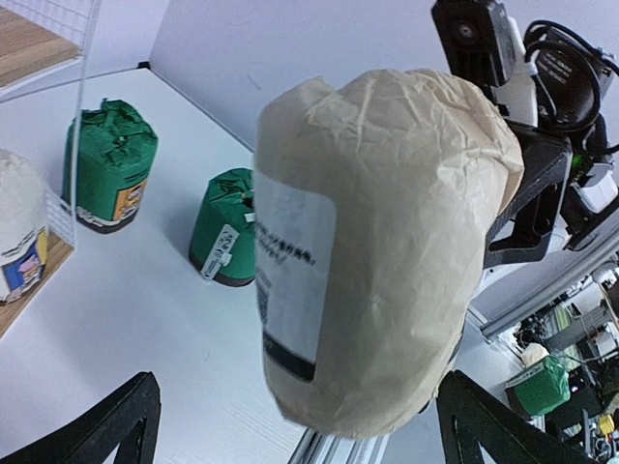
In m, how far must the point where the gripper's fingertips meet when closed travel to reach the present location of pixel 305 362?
0.015

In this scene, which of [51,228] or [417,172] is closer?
[417,172]

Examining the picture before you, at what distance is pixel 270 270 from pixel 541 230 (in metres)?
0.153

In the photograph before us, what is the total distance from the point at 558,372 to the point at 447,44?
0.663m

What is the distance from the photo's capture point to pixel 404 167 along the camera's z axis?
76 millimetres

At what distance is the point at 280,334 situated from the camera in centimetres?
11.1

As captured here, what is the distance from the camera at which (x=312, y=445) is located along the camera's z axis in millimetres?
331

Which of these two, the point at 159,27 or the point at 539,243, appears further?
the point at 159,27

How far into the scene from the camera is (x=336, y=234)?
0.087m

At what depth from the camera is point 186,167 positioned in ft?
1.739

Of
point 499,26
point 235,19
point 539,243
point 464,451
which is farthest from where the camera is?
point 235,19

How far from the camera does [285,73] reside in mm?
592

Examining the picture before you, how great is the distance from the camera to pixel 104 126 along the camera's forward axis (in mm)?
329

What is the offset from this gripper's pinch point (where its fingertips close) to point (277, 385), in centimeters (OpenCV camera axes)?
(-0.9, 1.1, 2.9)

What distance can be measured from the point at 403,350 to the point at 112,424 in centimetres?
8.4

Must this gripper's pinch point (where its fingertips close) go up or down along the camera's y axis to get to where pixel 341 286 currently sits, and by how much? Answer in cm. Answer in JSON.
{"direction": "up", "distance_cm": 3.6}

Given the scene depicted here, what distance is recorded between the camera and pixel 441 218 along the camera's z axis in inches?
3.00

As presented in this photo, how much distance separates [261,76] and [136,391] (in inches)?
25.15

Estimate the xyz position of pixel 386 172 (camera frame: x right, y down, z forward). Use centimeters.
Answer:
(2.1, -1.3, 7.7)

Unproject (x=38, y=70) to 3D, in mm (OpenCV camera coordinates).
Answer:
(-168, -100, 148)

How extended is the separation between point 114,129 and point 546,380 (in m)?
0.825

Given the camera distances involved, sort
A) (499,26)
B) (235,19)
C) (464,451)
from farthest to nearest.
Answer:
(235,19), (499,26), (464,451)

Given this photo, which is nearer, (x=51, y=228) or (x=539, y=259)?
(x=539, y=259)

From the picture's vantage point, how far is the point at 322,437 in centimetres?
34.0

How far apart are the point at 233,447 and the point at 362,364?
0.951 feet

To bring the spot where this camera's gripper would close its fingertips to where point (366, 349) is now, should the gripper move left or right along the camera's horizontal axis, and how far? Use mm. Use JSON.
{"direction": "right", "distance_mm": 20}

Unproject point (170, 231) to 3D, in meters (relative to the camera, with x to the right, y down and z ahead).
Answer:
(-0.179, 0.007, 0.434)
